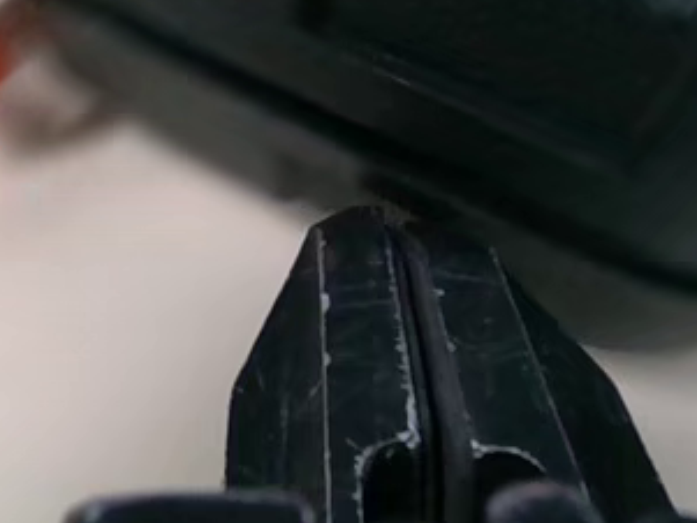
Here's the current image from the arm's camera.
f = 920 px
### How far is the spot at (x=543, y=336) from where the picture was taken? Answer in mm. Roughly is fine. Leave out the unit.
78

### Estimate the real-world distance between the spot at (x=503, y=475) and the spot at (x=19, y=144). Answer in mm. Roughly is fine. Leave out the unit.
87

### Is the spot at (x=19, y=144) in excess of 60 millimetres from the lens?
yes

### Roughly how much farther back than the spot at (x=515, y=452) is the spot at (x=79, y=116)? Answer in mm. Roughly is fine. Leave out the unit.
62

### How far off is the spot at (x=283, y=59) from whoever took this picture? Answer in mm. Roughly is fine. Leave out the unit.
85

